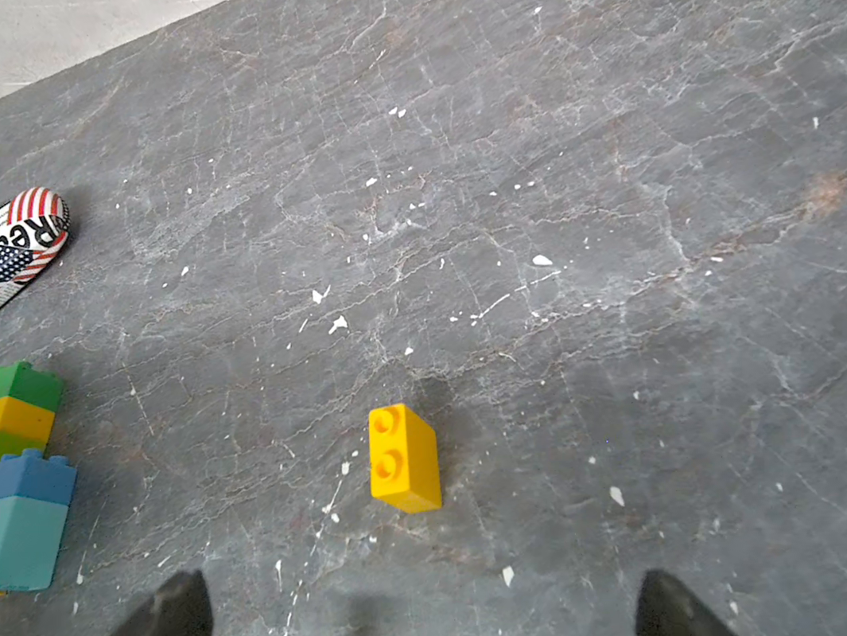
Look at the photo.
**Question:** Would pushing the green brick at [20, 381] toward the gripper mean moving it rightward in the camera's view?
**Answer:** yes

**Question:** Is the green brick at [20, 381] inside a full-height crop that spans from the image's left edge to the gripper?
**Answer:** yes

